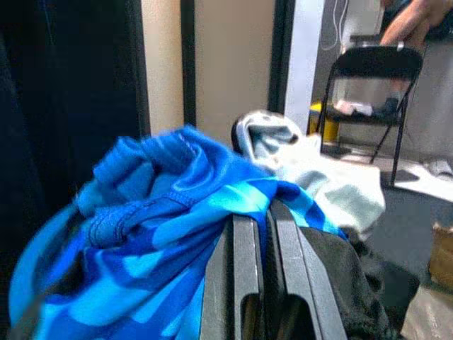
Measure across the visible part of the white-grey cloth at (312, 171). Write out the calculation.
True size ≈ 15.4 cm
Endpoints: (235, 126), (382, 211)
Size in pixels = √((382 - 235)² + (211 - 126)²) = 170 px
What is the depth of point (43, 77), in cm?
30.1
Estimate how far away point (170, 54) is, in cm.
85.8
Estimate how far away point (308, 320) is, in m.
0.064
